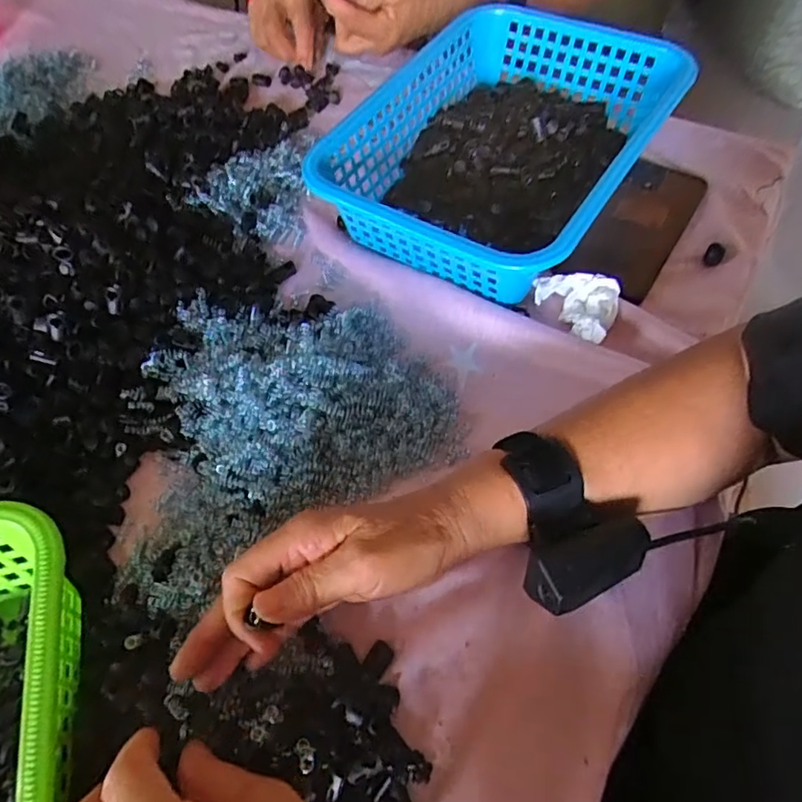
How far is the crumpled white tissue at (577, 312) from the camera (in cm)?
42.6
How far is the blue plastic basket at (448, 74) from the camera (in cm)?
47.9
